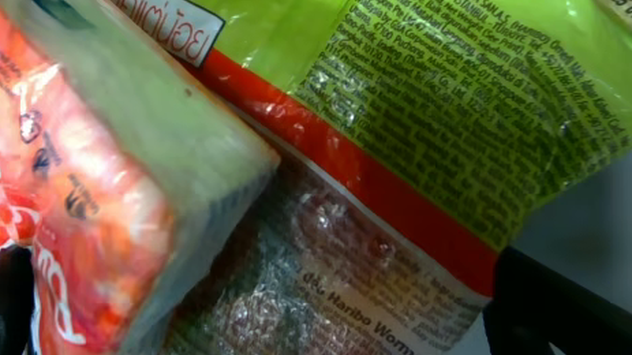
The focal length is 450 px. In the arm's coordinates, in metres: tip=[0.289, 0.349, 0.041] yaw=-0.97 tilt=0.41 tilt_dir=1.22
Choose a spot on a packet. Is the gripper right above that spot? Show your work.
Packet: pixel (432, 14)
Going straight down, the gripper lands at: (257, 269)
Gap right in the picture ≈ 0.032 m
Gap up in the picture ≈ 0.053 m
Picture right, in the arm's axes = (cos(yaw), sin(yaw)) = (cos(-0.97), sin(-0.97)) = (0.565, -0.825)
Picture up, in the arm's axes = (-sin(yaw), cos(yaw)) = (0.825, 0.565)
Move = gap right × picture right + gap up × picture up = 0.032 × (0.565, -0.825) + 0.053 × (0.825, 0.565) = (0.062, 0.004) m
New position = tip + move = (0.289, 0.349) + (0.062, 0.004) = (0.351, 0.353) m
Length of the move = √(0.062² + 0.004²) = 0.062 m
Lined up (within 0.02 m)? 0.062 ≥ 0.02, so no
